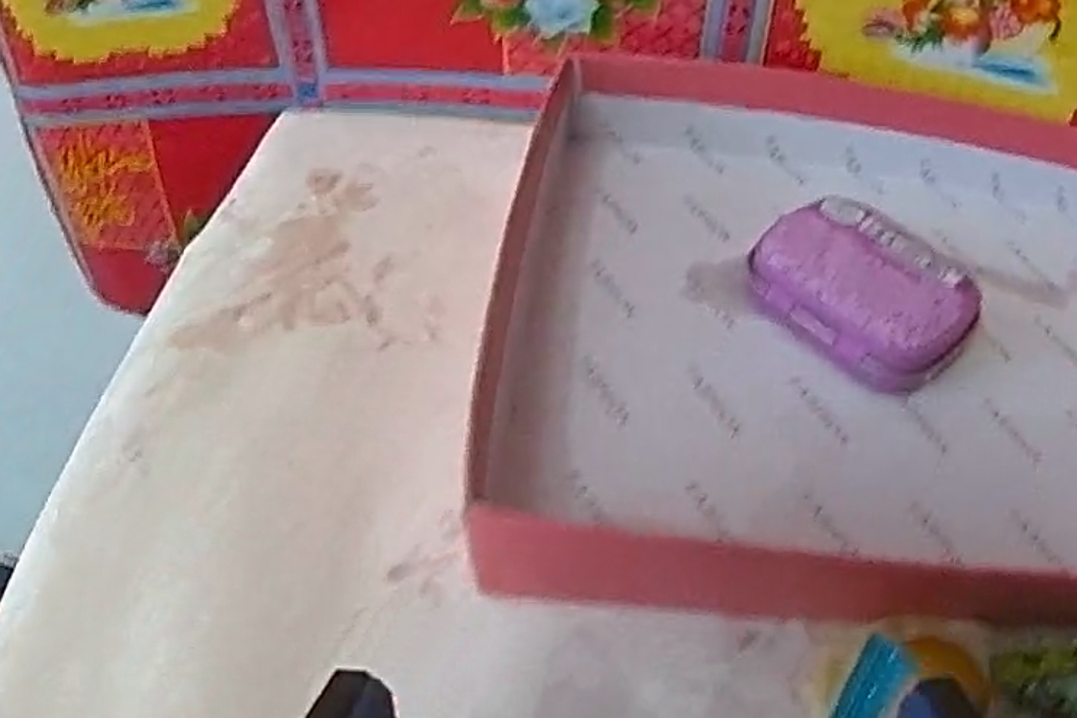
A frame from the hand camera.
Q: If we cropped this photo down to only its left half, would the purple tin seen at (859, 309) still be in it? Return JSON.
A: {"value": "no"}
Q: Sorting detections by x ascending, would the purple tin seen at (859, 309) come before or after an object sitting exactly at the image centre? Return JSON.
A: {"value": "after"}
